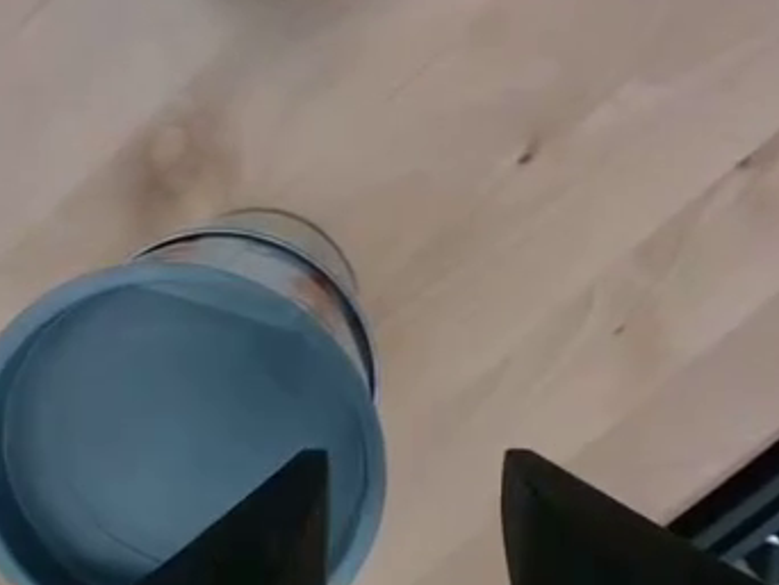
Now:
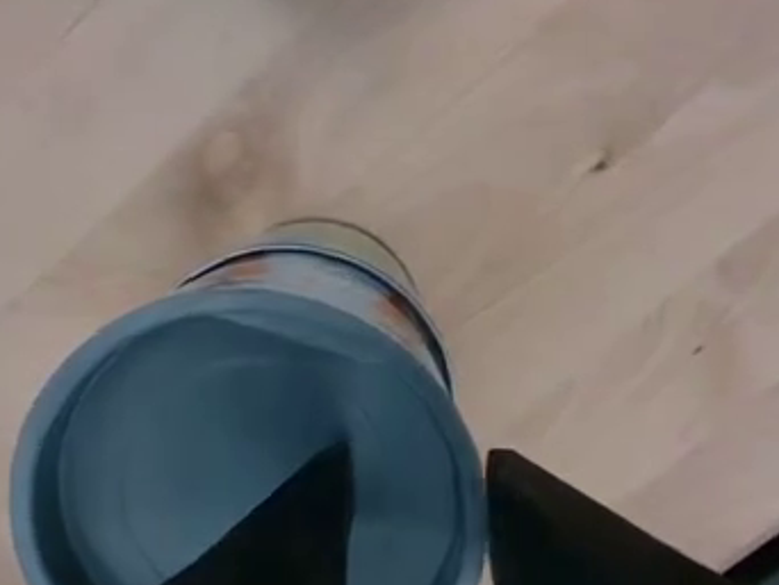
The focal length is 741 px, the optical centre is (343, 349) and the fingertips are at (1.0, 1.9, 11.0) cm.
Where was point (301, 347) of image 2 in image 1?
[221, 314]
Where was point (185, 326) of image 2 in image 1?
[115, 296]
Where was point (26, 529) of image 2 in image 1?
out of view
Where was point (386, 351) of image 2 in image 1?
[295, 319]
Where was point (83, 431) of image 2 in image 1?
[24, 401]
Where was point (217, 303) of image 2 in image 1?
[144, 275]
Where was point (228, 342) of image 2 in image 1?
[157, 304]
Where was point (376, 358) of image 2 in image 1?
[289, 325]
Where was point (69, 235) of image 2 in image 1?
[20, 225]
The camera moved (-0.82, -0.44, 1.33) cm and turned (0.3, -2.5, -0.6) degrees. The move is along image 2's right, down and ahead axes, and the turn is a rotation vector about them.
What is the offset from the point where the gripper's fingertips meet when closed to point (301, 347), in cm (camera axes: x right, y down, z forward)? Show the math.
In image 1: (221, 314)
Lens distortion: small
With the camera's turn undone = (221, 314) rotated by (-0.3, 2.5, 0.6) degrees = (254, 317)
Shift in x = 254 - 301 = -47 px
Pixels from centre = 254 - 343 = -89 px
Depth = (focal length * move right - pixels from centre * move ahead) / shift = (741 * (-0.82) - (-89) * 1.33) / (-47) = (-607.62 - (-118.37)) / (-47) = -489.25 / (-47) = 10.4 cm
Right of the camera = (x - centre x) * depth / focal length = (301 - 343) * 10.4 / 741 = -0.6 cm
Down from the camera = (y - centre y) * depth / focal length = (347 - 349) * 10.4 / 741 = 0.0 cm
Offset = (right, down, depth) - fingertips = (-0.6, 0.0, 10.4) - (1.0, 1.9, 11.0) = (-1.6, -1.9, -0.6) cm
Between the fingers? no
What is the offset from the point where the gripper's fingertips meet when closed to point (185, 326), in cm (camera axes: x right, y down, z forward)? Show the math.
In image 1: (115, 296)
Lens distortion: small
With the camera's turn undone = (115, 296) rotated by (-0.3, 2.5, 0.6) degrees = (151, 298)
Shift in x = 151 - 185 = -34 px
Pixels from centre = 151 - 343 = -192 px
Depth = (focal length * move right - pixels from centre * move ahead) / shift = (741 * (-0.82) - (-192) * 1.33) / (-34) = (-607.62 - (-255.36)) / (-34) = -352.26 / (-34) = 10.4 cm
Right of the camera = (x - centre x) * depth / focal length = (185 - 343) * 10.4 / 741 = -2.2 cm
Down from the camera = (y - centre y) * depth / focal length = (326 - 349) * 10.4 / 741 = -0.3 cm
Offset = (right, down, depth) - fingertips = (-2.2, -0.3, 10.4) - (1.0, 1.9, 11.0) = (-3.2, -2.2, -0.6) cm
Between the fingers? no
